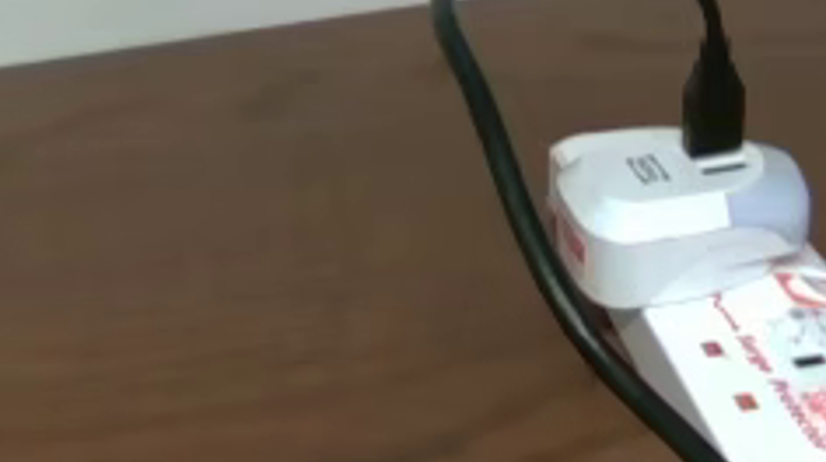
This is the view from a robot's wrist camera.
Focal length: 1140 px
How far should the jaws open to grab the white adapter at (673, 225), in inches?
2.0 in.

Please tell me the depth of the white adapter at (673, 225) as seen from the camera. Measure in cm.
32.5 cm.

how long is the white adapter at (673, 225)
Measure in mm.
74 mm.

